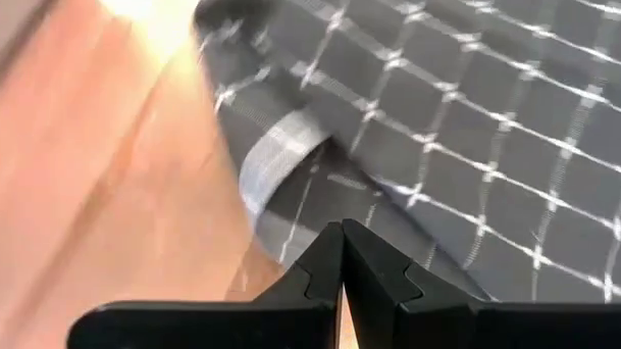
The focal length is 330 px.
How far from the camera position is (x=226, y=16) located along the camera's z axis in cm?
18.7

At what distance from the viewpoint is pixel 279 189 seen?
0.167m

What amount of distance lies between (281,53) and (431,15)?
8.9 centimetres

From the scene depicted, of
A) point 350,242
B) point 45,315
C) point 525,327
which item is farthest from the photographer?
point 45,315

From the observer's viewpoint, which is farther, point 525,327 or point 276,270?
point 276,270

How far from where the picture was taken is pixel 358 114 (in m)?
0.176

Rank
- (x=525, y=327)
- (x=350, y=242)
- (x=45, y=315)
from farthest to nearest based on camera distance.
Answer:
(x=45, y=315) → (x=350, y=242) → (x=525, y=327)

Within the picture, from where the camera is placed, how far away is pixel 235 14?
18.7cm

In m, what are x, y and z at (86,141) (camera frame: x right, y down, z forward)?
(-0.120, -0.018, 0.177)

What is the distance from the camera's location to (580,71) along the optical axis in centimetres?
18.3

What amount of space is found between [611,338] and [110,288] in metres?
0.188

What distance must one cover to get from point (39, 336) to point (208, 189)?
106 millimetres

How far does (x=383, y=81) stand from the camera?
0.181m

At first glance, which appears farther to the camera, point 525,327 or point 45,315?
point 45,315

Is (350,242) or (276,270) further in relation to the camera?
(276,270)

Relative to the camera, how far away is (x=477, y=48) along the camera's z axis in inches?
7.31

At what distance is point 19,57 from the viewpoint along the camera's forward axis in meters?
0.186

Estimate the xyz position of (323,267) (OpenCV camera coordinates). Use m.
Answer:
(0.003, 0.020, 0.070)

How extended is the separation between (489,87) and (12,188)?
0.262 meters

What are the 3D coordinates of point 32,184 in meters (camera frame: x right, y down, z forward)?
(-0.146, 0.005, 0.173)

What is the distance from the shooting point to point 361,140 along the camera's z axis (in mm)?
173

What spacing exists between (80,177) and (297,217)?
117mm
